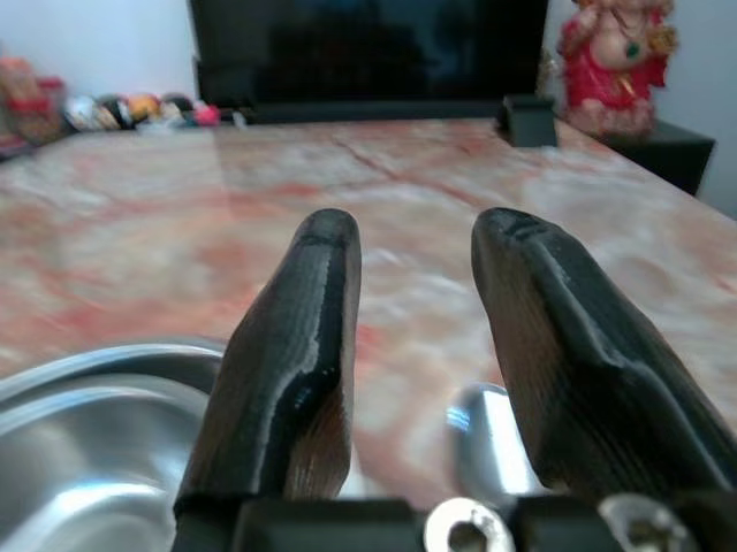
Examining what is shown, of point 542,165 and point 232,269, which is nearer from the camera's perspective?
point 232,269

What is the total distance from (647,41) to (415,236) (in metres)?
1.005

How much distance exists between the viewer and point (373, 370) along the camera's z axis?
26.7 cm

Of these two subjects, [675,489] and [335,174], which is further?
[335,174]

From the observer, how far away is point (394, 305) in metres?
0.331

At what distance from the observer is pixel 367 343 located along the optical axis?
0.291 m

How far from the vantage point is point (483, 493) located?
0.626ft

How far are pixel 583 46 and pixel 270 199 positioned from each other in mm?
977

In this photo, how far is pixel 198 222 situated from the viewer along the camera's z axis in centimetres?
46.6

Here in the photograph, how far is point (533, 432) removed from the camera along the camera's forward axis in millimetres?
70

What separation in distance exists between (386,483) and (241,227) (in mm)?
316

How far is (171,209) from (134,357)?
13.46 inches

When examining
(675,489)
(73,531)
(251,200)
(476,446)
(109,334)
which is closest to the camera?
(675,489)

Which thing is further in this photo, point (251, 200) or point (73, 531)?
point (251, 200)

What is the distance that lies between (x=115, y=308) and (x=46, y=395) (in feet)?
0.539

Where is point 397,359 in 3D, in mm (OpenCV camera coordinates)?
(16, 52, 277)

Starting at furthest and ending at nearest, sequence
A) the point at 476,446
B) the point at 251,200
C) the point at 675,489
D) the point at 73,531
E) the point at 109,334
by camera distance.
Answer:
the point at 251,200, the point at 109,334, the point at 476,446, the point at 73,531, the point at 675,489

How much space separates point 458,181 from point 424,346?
1.057 ft

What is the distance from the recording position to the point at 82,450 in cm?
16.9

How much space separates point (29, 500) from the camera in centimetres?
15.8

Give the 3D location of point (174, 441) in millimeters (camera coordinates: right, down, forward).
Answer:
(-74, 63, 173)

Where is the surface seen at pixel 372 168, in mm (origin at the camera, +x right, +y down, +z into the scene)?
(3, -141, 630)

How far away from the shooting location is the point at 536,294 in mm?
65
